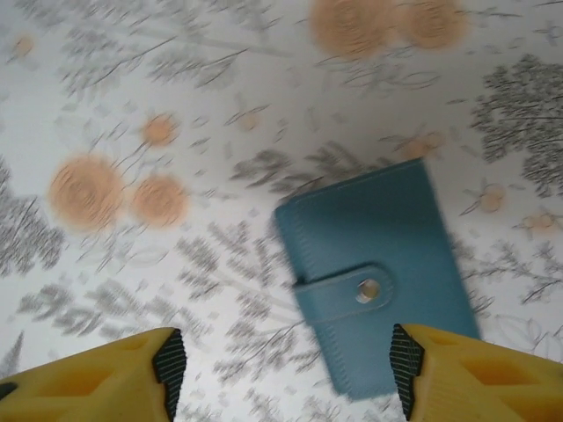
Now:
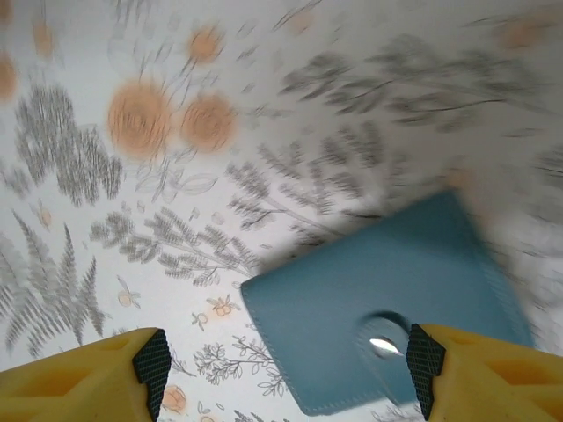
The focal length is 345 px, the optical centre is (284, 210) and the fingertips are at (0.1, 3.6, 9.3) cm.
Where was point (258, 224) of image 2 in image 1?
[206, 295]
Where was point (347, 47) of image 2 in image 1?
[288, 147]
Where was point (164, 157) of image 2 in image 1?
[113, 230]
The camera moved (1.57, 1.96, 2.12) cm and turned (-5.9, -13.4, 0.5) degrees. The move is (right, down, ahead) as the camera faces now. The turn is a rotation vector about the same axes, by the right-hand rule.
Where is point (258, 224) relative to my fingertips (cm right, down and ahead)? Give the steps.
Match in image 1: (206, 295)
Lens distortion: small
With the camera's turn undone = (206, 295) rotated by (5.9, 13.4, -0.5) degrees = (289, 257)
Disparity in y = 257 − 224 = 33 px
Pixels from centre = 257 − 210 = 47 px
Depth = (focal length × move down − pixels from centre × move ahead) / disparity = (345 × 1.96 − 47 × 2.12) / 33 = (676.2 − 99.64) / 33 = 576.56 / 33 = 17.5 cm
Right of the camera = (x − centre x) × depth / focal length = (258 − 284) × 17.5 / 345 = -1.3 cm
Down from the camera = (y − centre y) × depth / focal length = (224 − 210) × 17.5 / 345 = 0.7 cm
Offset = (right, down, depth) − fingertips = (-1.3, 0.7, 17.5) − (0.1, 3.6, 9.3) = (-1.4, -2.9, 8.2) cm
Would the fingertips close on that exact spot? no
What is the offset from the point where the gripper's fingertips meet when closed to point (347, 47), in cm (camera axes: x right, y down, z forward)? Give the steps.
Match in image 1: (288, 147)
Lens distortion: small
With the camera's turn undone = (288, 147) rotated by (5.9, 13.4, -0.5) degrees = (371, 106)
Disparity in y = 106 − 47 = 59 px
Pixels from centre = 106 − 210 = -104 px
Depth = (focal length × move down − pixels from centre × move ahead) / disparity = (345 × 1.96 − (-104) × 2.12) / 59 = (676.2 − (-220.48)) / 59 = 896.68 / 59 = 15.2 cm
Right of the camera = (x − centre x) × depth / focal length = (347 − 284) × 15.2 / 345 = 2.8 cm
Down from the camera = (y − centre y) × depth / focal length = (47 − 210) × 15.2 / 345 = -7.2 cm
Offset = (right, down, depth) − fingertips = (2.8, -7.2, 15.2) − (0.1, 3.6, 9.3) = (2.7, -10.8, 5.9) cm
Would the fingertips close on that exact spot? no
